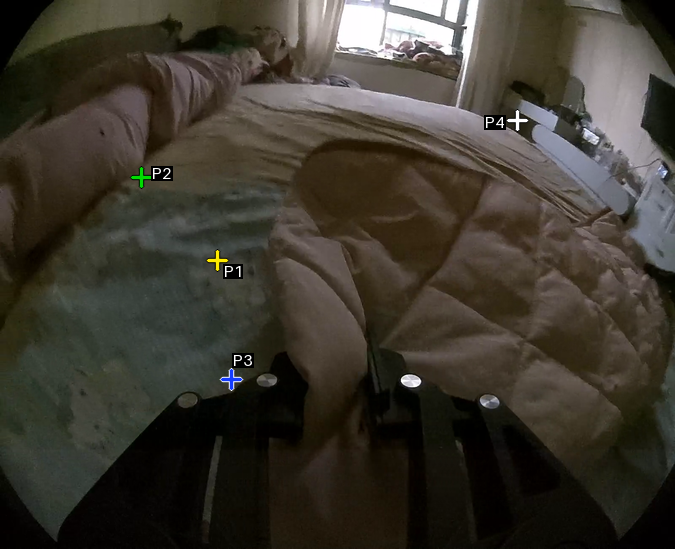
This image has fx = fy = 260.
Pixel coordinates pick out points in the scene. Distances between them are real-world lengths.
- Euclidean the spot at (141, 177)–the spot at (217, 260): 0.330 m
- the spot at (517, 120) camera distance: 1.736 m
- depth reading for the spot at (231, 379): 0.179 m
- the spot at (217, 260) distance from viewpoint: 0.258 m
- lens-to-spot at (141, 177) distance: 0.379 m
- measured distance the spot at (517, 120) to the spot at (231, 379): 2.825 m
